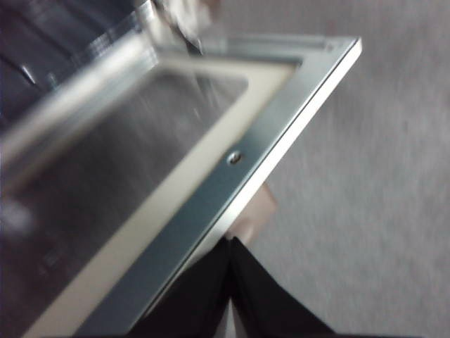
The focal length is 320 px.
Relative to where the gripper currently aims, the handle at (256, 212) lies 0.010 m right and 0.011 m up.
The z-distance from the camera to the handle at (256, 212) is 0.125 m.
